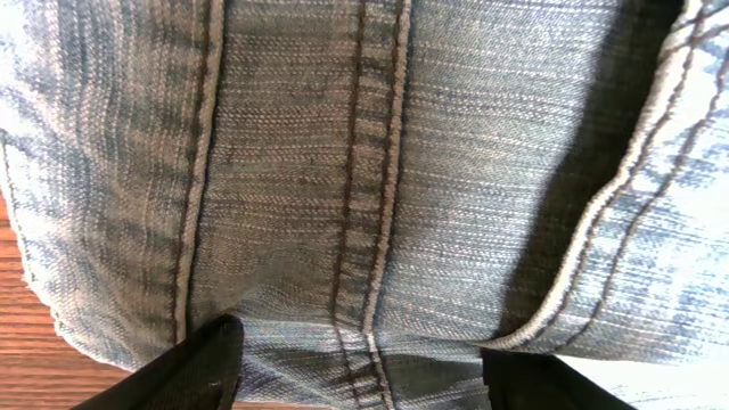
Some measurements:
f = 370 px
If the aim is to nudge the stitched hem @ column 213, row 30 so it ends up further from the denim @ column 408, row 178, should the gripper contact the stitched hem @ column 213, row 30 on its right or left side from the camera's perspective? right
Would pushing the stitched hem @ column 213, row 30 to the left, as seen from the camera, move it toward the denim @ column 408, row 178? no
